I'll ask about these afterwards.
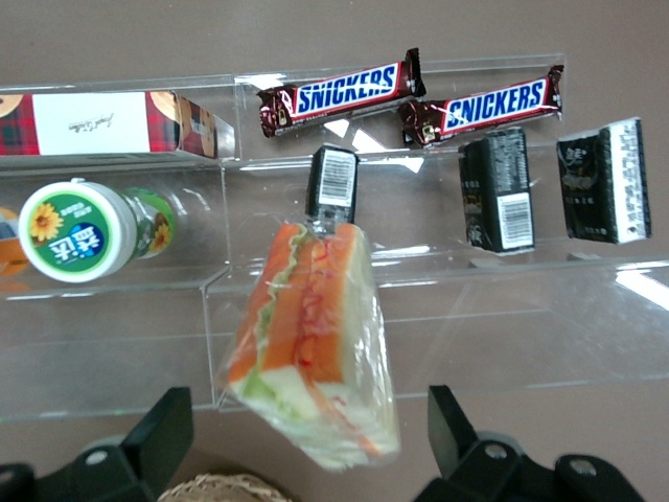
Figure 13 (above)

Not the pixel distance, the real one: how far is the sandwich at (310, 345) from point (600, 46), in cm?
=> 41.0 cm
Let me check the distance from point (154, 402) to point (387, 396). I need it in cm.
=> 14.9 cm
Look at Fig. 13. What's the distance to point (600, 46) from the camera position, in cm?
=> 37.3 cm
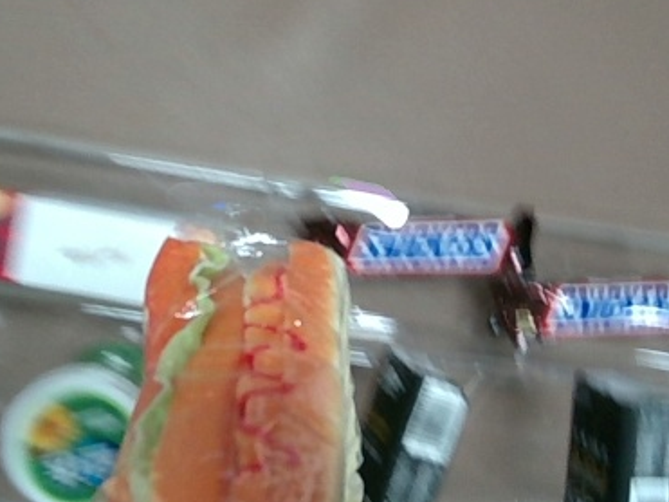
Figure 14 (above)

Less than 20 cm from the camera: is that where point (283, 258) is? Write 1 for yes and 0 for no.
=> 1
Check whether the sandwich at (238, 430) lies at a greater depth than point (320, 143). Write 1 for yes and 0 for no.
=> 0
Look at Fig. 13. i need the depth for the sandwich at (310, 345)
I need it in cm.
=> 14.5 cm
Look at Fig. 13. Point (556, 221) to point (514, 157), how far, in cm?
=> 15.2 cm
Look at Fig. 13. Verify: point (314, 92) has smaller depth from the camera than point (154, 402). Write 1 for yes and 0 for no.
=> 0
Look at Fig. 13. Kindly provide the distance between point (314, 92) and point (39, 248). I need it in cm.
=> 22.1 cm
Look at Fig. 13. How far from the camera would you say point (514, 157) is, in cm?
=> 24.2 cm
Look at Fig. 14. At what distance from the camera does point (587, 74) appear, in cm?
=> 46.9 cm
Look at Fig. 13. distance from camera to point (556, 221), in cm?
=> 36.1 cm
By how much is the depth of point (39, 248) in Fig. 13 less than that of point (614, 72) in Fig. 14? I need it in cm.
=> 25.9 cm
